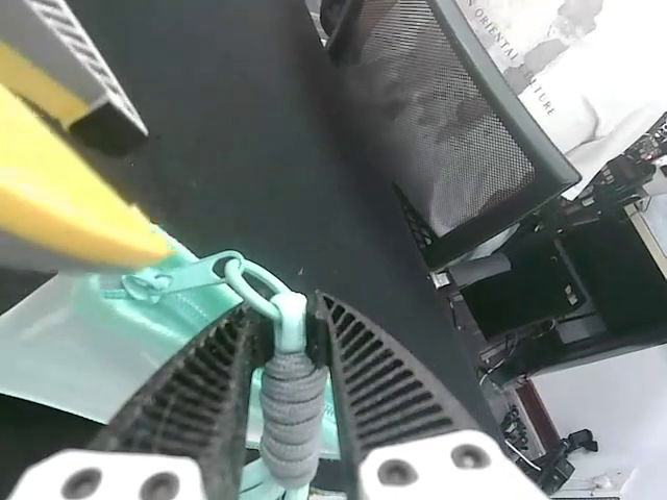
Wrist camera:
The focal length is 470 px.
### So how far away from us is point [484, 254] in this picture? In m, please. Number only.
0.889

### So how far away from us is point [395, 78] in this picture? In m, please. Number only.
0.733

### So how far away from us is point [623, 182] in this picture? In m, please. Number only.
1.134

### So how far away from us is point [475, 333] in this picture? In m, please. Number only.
1.573

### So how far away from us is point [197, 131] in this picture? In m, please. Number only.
0.443

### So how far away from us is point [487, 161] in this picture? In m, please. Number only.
0.634

